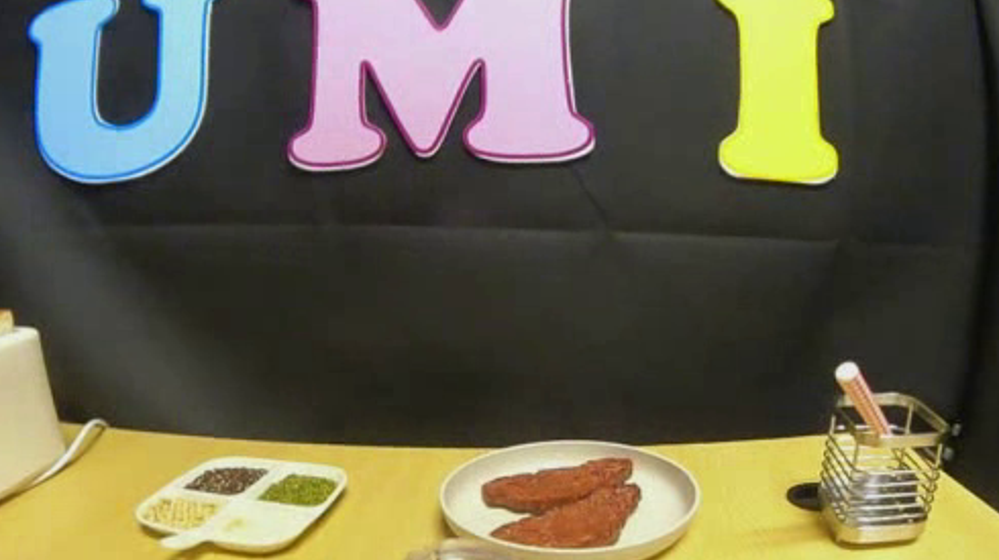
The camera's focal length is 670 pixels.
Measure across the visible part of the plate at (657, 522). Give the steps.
Real span: about 19.6 cm
Opposite edges: (441, 506), (696, 506)
Span in the image = 696 - 441 = 255 px
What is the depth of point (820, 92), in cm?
69.7
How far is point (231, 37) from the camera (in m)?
0.684
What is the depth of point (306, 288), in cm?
73.3
